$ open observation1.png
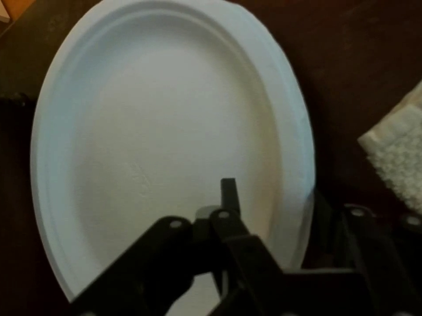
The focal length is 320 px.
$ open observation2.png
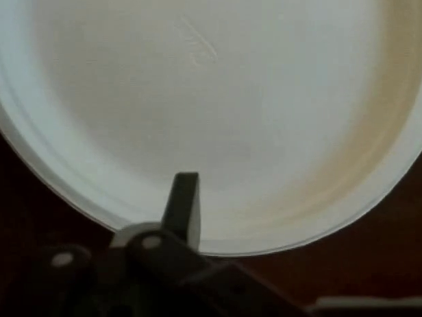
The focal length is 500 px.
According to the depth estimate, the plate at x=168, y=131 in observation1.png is 21cm from the camera.
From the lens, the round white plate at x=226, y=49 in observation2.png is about 26cm away.
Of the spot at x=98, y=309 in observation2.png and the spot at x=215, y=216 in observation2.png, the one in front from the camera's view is the spot at x=98, y=309 in observation2.png.
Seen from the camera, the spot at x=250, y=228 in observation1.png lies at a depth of 18cm.
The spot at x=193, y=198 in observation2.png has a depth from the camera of 14cm.
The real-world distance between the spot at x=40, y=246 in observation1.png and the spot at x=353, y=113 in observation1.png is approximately 28cm.
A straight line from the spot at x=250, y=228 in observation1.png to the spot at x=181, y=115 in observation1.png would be 8cm long.
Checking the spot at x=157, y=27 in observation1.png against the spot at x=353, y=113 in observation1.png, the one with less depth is the spot at x=353, y=113 in observation1.png.
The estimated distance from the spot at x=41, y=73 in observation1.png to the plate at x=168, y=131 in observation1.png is 19cm.
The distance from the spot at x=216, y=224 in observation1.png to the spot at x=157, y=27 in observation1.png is 14cm.
